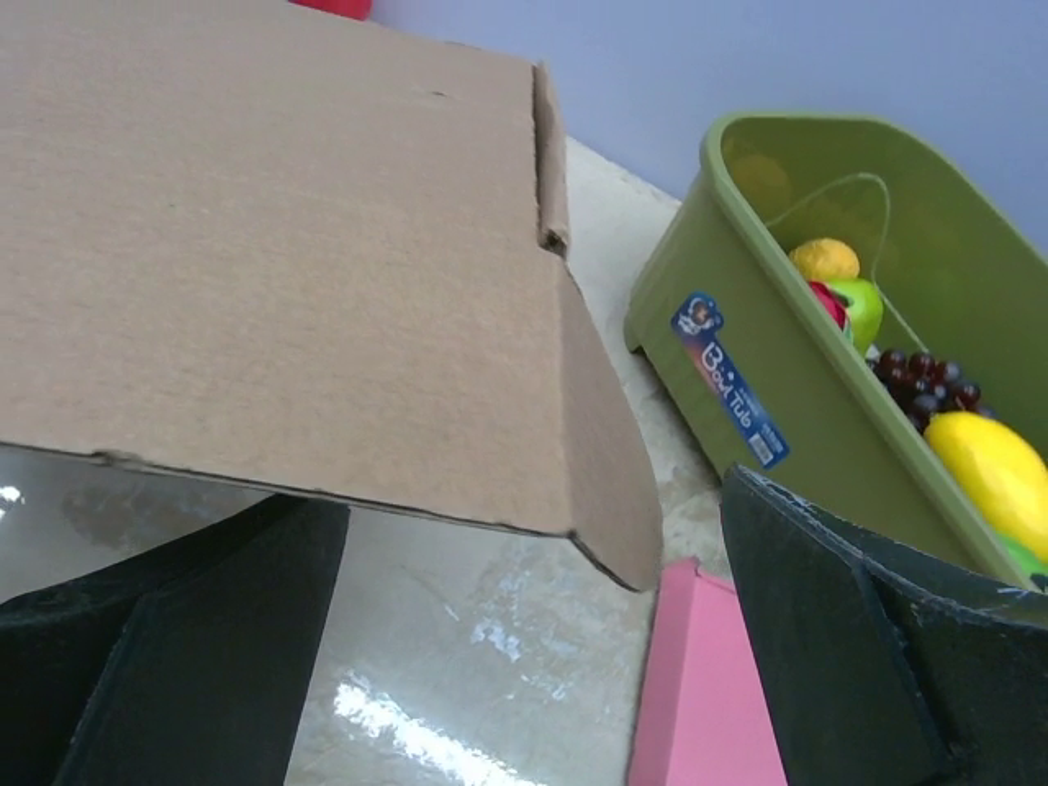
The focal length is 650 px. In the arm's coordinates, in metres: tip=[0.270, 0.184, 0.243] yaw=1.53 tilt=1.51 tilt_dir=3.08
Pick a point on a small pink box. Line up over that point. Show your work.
Small pink box: pixel (704, 724)
Spot straight below the gripper: (388, 691)
Error right in the picture ~ 0.167 m
Error up in the picture ~ -0.010 m
Picture right, in the arm's axes = (cos(yaw), sin(yaw)) = (cos(1.53), sin(1.53)) = (0.041, 0.999)
Picture up, in the arm's axes = (-sin(yaw), cos(yaw)) = (-0.999, 0.041)
Move = error right * picture right + error up * picture up = 0.167 * (0.041, 0.999) + (-0.010) * (-0.999, 0.041) = (0.017, 0.166) m
Target = tip + move = (0.270, 0.184) + (0.017, 0.166) = (0.287, 0.350) m
Length of the move = sqrt(0.017**2 + 0.166**2) = 0.167 m
Lined up before the move (within 0.02 m)? 0.167 >= 0.02, so no
